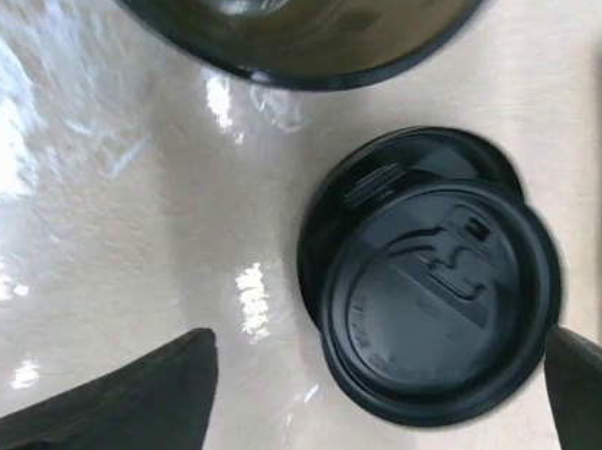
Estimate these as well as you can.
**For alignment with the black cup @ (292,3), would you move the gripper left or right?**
Looks like left.

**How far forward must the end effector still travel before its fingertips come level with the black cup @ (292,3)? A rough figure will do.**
Roughly 10 centimetres.

